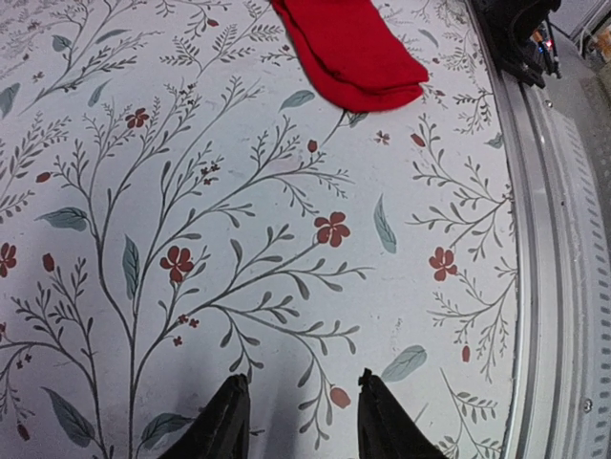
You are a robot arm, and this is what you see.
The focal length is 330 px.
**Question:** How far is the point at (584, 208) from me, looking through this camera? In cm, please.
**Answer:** 20.7

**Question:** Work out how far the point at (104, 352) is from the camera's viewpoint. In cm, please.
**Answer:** 11.3

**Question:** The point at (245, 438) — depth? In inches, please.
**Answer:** 3.4

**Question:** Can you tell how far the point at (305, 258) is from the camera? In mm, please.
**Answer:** 147

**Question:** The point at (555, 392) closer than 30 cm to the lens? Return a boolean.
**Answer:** True

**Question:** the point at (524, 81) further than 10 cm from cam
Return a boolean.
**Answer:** True

